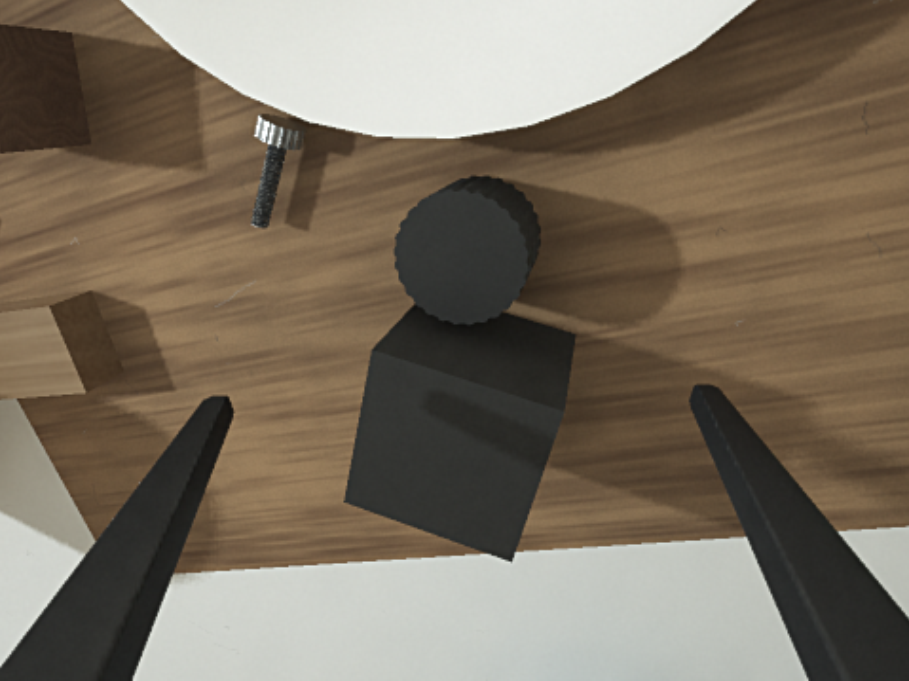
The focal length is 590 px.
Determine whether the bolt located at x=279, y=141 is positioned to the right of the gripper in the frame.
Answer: no
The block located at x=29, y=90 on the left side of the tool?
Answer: yes
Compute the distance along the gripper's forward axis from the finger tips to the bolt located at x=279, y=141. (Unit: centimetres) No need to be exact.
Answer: 8 centimetres
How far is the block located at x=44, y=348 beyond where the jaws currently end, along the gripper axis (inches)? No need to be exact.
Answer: 3 inches
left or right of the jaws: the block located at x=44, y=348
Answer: left
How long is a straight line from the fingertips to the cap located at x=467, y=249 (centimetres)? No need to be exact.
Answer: 4 centimetres
